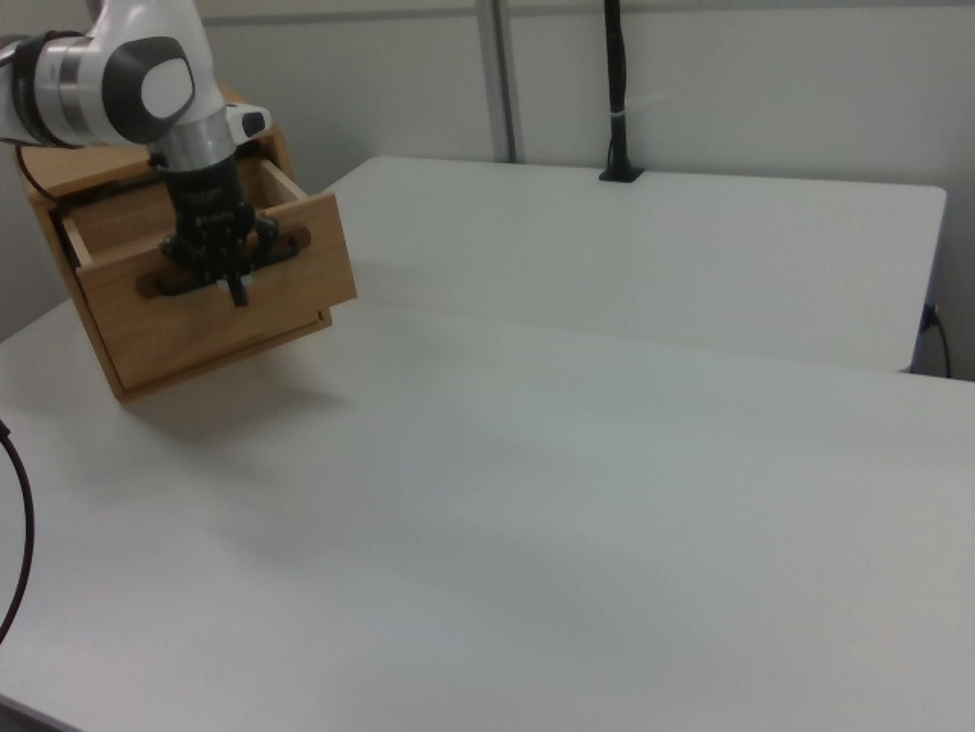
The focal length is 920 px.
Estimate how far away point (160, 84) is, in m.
0.831
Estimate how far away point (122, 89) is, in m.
0.803
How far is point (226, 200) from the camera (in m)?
0.975
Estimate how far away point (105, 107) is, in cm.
80.2
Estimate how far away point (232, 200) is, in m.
0.981
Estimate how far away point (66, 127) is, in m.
0.828
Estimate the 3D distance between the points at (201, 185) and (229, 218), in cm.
6.0
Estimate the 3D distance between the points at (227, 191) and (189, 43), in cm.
15.4
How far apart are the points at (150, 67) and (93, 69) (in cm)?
4.6
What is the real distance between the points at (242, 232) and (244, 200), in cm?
3.7
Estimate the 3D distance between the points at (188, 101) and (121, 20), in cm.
8.7
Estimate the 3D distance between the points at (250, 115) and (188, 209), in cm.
12.0
